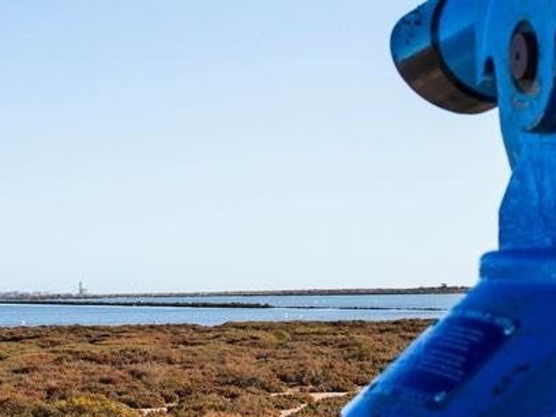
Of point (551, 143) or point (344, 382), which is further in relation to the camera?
point (344, 382)

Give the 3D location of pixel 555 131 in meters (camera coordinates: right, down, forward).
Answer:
(0.36, -0.10, 1.68)

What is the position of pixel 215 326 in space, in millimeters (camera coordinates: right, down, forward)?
(-3128, 5980, 65896)

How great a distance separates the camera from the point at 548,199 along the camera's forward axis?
1.70 metres

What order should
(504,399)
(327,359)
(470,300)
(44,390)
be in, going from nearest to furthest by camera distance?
(504,399) < (470,300) < (44,390) < (327,359)

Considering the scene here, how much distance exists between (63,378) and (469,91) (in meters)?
29.1

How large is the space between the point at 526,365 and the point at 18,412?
21141 millimetres

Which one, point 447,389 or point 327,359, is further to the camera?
point 327,359

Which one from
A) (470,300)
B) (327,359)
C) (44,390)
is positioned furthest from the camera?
(327,359)

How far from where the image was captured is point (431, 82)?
92.1 inches

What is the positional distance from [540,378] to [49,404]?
21732mm

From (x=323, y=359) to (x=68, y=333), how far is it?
2878 centimetres

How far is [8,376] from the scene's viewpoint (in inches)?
1280

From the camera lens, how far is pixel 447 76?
2.28 metres

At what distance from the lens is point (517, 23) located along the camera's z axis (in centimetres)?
177

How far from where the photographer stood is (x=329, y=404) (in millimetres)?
22986

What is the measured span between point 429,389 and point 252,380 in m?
27.1

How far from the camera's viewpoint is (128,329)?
217ft

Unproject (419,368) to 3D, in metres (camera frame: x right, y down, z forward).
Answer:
(0.19, 0.21, 1.71)

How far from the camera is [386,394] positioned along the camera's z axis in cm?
172

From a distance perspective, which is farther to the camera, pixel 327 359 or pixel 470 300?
pixel 327 359

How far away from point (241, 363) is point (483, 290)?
3388cm

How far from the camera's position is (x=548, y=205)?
5.57 ft
